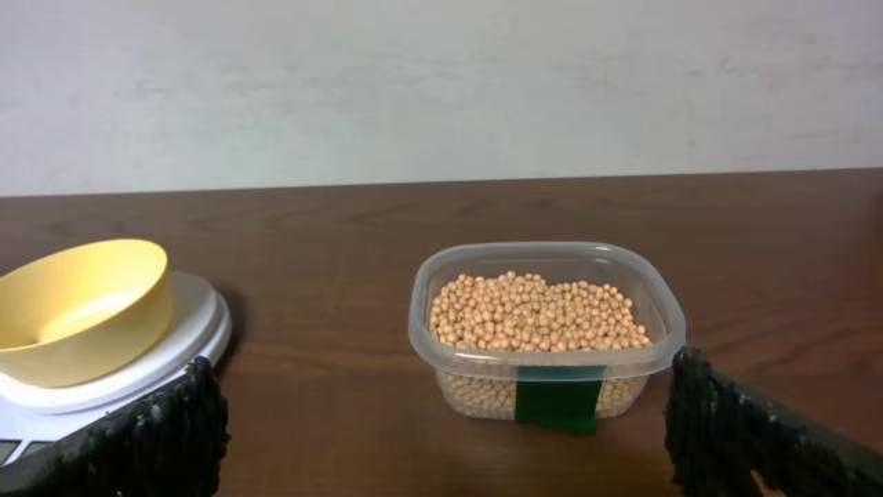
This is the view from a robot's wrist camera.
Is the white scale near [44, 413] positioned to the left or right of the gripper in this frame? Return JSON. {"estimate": "left"}
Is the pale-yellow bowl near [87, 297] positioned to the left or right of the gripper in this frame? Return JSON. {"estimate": "left"}
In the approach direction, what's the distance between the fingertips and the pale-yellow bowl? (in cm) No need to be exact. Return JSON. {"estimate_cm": 21}
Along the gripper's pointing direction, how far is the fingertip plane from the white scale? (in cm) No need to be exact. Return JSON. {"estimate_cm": 13}
